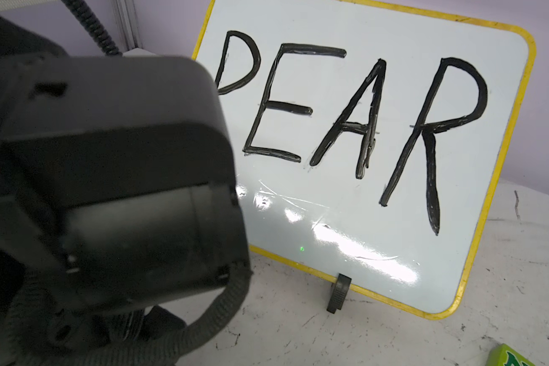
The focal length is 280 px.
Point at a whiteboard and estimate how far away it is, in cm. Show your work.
Position in the image: (352, 207)
Edges: (300, 268), (379, 3)
Size in the image = sqrt((379 - 300)**2 + (268 - 3)**2) = 277 px
Actual size ~ 27.9 cm
Distance from the camera = focal length * actual size / size in the image = 280 * 27.9 / 277 = 28.2 cm
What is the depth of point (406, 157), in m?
0.287
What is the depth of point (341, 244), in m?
0.291
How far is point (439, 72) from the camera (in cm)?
28.7
